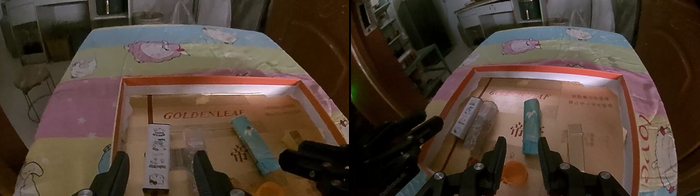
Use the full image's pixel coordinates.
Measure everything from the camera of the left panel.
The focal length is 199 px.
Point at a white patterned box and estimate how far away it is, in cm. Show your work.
Pixel: (159, 159)
Opposite edges: (145, 157), (170, 158)
Span in the image = sqrt((170 - 145)^2 + (158 - 157)^2) = 25 px
Physical span ≈ 2.5 cm
Distance from the camera = focal length * physical span / span in the image = 199 * 2.5 / 25 = 19.9 cm
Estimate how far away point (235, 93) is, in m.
0.29
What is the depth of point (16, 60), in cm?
169.6
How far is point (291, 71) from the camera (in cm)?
37.6
